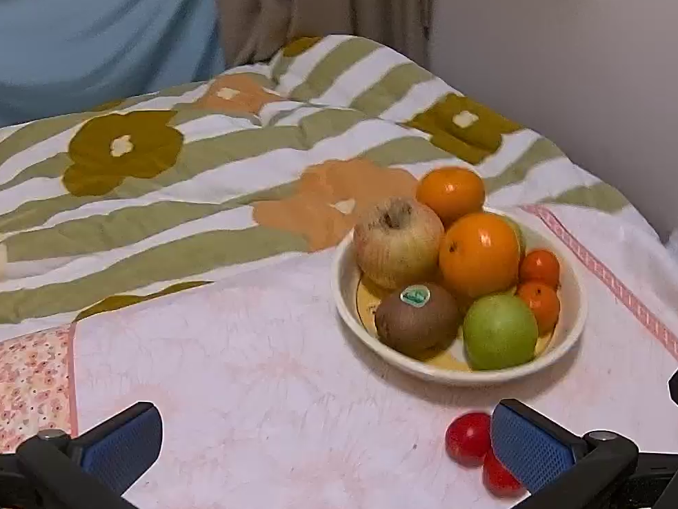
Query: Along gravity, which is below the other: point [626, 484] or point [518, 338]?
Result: point [518, 338]
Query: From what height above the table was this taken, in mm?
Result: 293
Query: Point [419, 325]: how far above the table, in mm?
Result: 36
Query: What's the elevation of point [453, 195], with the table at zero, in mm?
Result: 63
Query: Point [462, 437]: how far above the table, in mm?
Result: 22
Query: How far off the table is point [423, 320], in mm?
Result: 37
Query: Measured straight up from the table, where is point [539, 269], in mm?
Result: 34
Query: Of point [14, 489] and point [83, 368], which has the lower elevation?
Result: point [83, 368]
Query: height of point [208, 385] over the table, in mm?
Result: 0
